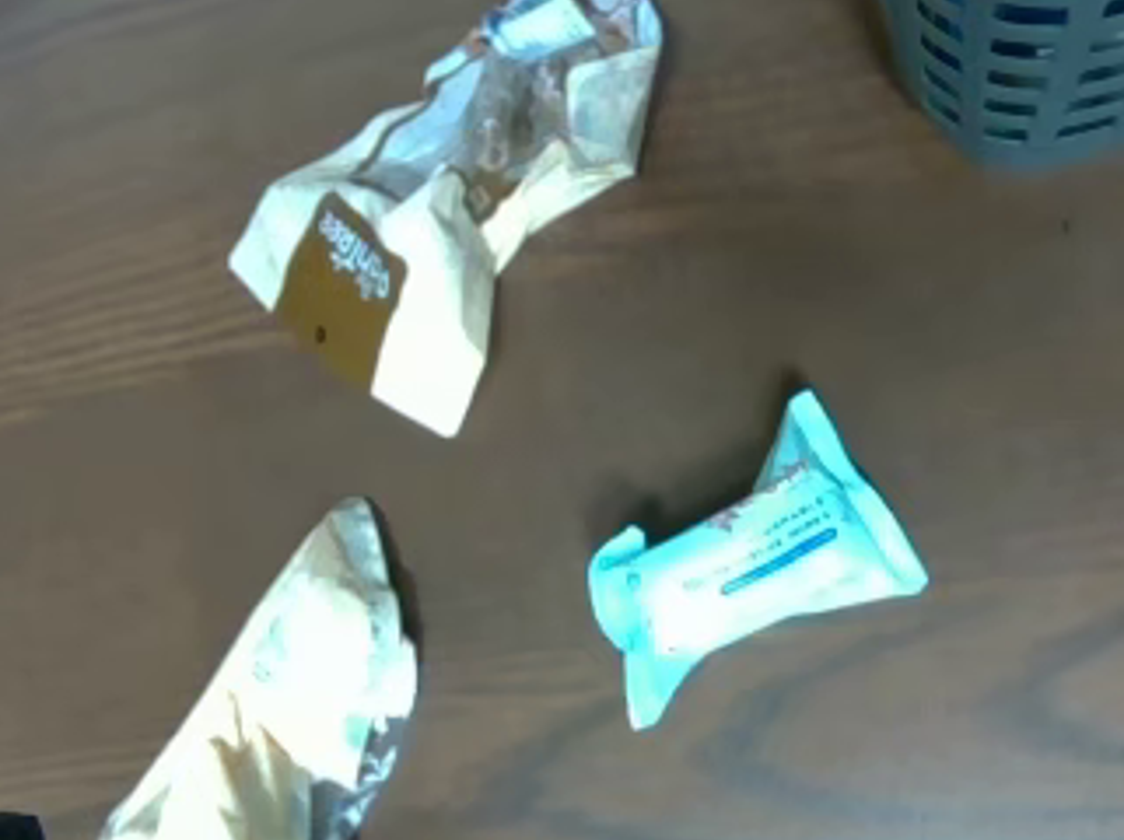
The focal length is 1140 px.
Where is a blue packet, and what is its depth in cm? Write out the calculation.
Pixel: (758, 561)
Opposite edges: (598, 622), (870, 484)
Size in the image = sqrt((870 - 598)^2 + (622 - 484)^2) = 305 px
True size: about 11.6 cm
Distance = focal length * true size / size in the image = 1140 * 11.6 / 305 = 43.4 cm
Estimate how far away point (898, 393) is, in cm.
46.0
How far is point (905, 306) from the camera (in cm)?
46.7
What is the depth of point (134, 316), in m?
0.548
